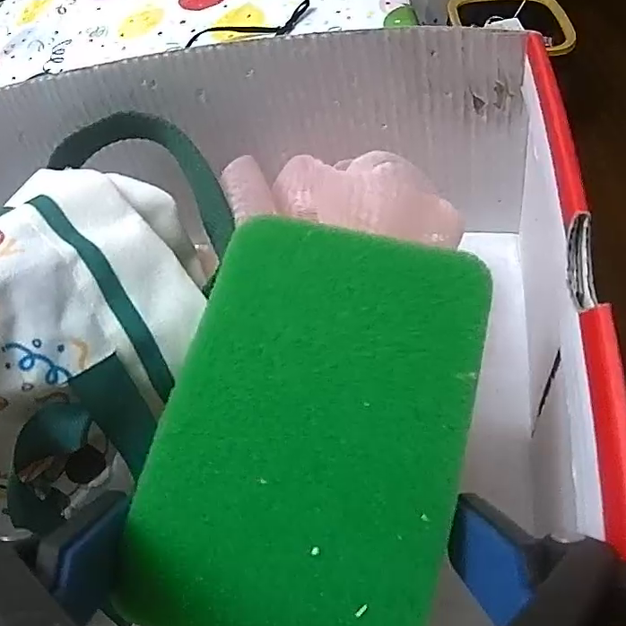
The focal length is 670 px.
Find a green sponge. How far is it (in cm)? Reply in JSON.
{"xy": [296, 496], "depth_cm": 13.2}
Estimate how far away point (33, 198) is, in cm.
18.6
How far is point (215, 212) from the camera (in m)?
0.210
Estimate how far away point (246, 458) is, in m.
0.136
